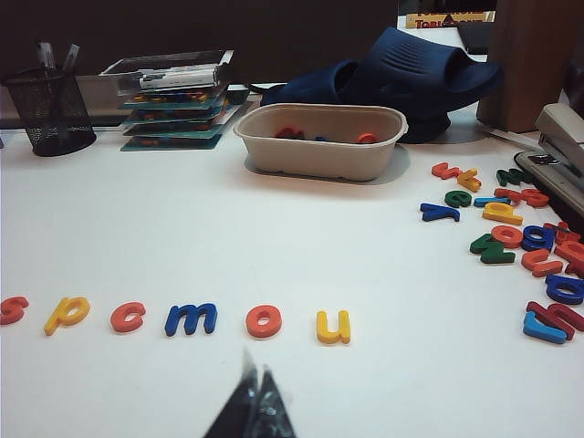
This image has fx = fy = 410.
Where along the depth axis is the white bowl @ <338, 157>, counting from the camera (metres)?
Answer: 0.42 metres
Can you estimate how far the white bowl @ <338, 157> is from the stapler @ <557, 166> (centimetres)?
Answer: 22 centimetres
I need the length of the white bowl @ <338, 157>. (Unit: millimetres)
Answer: 158 millimetres
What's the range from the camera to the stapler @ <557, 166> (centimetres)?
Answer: 41 centimetres
